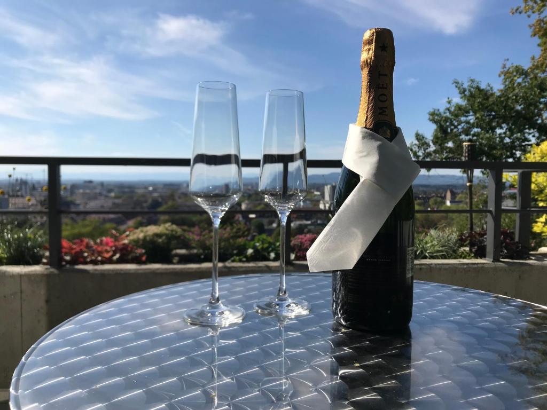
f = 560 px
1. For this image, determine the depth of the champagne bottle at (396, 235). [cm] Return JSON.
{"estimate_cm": 61.3}
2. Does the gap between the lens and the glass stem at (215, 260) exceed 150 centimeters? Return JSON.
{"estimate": false}
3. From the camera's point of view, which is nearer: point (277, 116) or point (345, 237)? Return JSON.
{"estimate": "point (345, 237)"}
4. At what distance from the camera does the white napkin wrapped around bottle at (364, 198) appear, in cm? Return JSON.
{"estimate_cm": 55.3}
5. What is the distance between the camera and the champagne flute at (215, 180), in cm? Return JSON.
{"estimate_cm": 59.7}
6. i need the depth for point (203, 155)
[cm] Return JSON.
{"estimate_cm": 59.7}
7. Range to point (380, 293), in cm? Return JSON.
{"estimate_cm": 58.9}
